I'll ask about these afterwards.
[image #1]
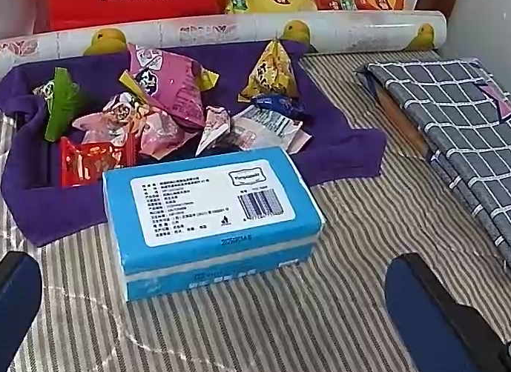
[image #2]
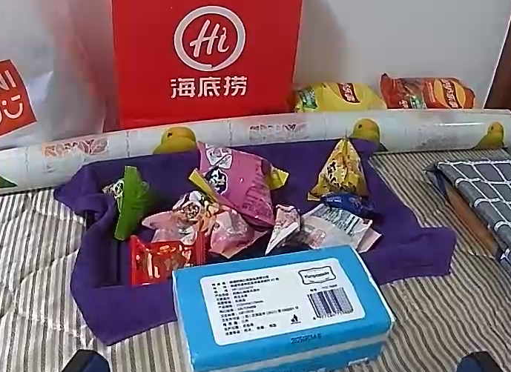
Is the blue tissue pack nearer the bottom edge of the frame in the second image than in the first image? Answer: yes
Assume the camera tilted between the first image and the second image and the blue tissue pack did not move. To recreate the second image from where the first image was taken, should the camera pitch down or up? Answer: up
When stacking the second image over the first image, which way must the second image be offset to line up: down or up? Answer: up
